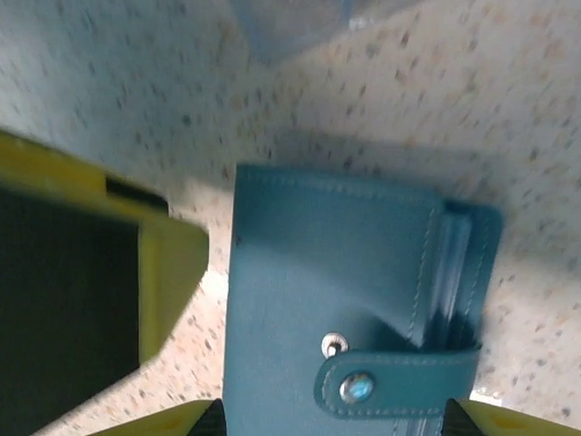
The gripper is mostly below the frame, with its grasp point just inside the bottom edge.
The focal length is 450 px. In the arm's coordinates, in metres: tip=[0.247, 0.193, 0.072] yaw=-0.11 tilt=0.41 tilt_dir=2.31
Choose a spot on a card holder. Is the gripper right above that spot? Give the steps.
Card holder: pixel (326, 308)
Where the gripper would land: (372, 357)
Error right in the image ≈ -0.017 m
Error up in the image ≈ 0.009 m
Image right, in the arm's axes = (cos(yaw), sin(yaw)) = (cos(-0.11), sin(-0.11)) = (0.994, -0.110)
Image up, in the arm's axes = (-sin(yaw), cos(yaw)) = (0.110, 0.994)
Move = error right × image right + error up × image up = -0.017 × (0.994, -0.110) + 0.009 × (0.110, 0.994) = (-0.016, 0.011) m
Goal = tip + move = (0.247, 0.193) + (-0.016, 0.011) = (0.231, 0.204) m
Distance to move = √((-0.016)² + 0.011²) = 0.019 m
Lined up (within 0.02 m)? 0.019 < 0.02, so yes
